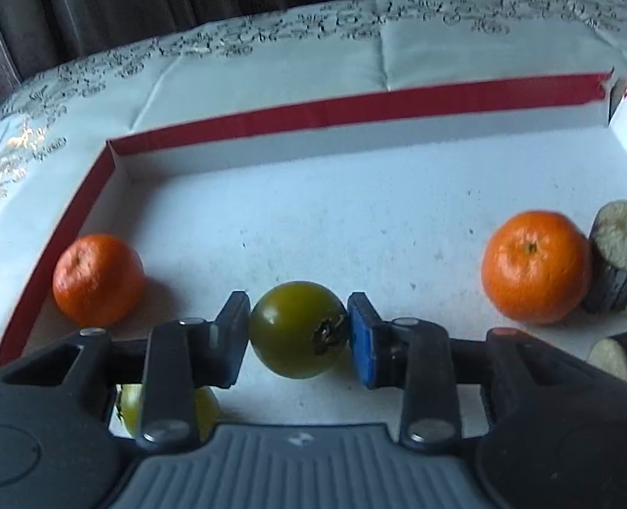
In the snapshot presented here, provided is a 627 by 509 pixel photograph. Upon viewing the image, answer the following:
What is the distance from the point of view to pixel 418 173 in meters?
0.23

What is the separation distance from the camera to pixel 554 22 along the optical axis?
0.34m

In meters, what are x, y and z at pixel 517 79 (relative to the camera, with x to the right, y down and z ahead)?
(0.114, -0.093, 0.217)

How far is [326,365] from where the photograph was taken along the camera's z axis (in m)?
0.14

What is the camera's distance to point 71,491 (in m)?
0.05

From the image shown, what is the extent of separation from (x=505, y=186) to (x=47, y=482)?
8.71 inches

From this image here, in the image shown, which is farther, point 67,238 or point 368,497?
point 67,238

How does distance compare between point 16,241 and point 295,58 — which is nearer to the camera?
point 16,241

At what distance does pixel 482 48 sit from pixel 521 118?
5.01 inches

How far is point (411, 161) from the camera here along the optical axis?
0.775 ft

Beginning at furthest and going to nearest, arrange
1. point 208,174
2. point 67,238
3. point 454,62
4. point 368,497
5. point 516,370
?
point 454,62, point 208,174, point 67,238, point 516,370, point 368,497

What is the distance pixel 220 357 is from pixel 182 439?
0.03 meters

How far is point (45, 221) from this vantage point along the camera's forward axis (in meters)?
0.27

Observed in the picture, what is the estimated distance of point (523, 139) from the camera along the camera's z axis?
23.1 centimetres

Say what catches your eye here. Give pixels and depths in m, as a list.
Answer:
- green tomato (297, 328): 0.129 m
- red tray (372, 105): 0.234 m

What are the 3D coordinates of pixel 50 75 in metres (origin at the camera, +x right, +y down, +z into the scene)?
(-0.348, -0.226, 0.488)

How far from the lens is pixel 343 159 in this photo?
0.811 ft

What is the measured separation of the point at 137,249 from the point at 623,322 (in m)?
0.24
